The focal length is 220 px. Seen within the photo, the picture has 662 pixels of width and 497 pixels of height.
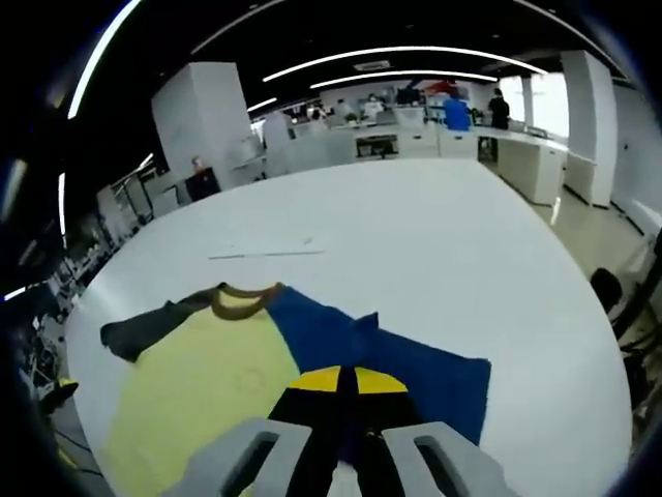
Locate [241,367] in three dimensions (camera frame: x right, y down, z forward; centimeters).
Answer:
(-11.0, 11.0, 20.3)

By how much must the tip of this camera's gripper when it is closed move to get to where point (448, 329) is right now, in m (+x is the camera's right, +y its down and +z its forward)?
(0.093, 0.008, 0.066)

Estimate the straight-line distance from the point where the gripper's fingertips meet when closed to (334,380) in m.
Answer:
0.04

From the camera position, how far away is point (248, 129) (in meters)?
2.72

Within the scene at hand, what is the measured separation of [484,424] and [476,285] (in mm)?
159

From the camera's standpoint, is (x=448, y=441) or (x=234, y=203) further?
(x=234, y=203)

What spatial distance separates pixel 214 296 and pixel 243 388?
0.18 meters

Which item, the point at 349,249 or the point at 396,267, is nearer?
the point at 396,267

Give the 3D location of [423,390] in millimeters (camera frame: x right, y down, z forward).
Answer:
(65, 101, 149)

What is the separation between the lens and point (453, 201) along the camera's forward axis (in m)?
0.40

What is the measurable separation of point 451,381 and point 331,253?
25.7 centimetres

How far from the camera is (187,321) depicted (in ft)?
0.89

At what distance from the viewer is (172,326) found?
0.880ft

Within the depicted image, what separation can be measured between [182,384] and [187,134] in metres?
3.26

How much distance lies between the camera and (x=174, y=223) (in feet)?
2.82

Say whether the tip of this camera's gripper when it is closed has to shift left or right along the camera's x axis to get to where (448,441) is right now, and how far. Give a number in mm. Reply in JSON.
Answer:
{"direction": "right", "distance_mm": 21}

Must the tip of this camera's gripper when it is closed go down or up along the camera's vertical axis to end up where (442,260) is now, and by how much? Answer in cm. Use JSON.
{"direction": "up", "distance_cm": 6.3}

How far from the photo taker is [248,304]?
28.1 centimetres

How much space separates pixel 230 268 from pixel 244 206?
1.242 ft

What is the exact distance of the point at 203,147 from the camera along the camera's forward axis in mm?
2124

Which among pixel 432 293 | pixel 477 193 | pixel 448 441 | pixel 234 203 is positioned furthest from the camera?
pixel 234 203

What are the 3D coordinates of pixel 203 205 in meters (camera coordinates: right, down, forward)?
(-0.712, -0.310, 0.928)

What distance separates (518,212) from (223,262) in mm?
612

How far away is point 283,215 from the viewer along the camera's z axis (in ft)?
1.71

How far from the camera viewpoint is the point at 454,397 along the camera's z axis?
134mm

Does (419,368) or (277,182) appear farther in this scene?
(277,182)

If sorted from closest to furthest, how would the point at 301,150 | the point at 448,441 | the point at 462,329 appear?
the point at 448,441, the point at 462,329, the point at 301,150
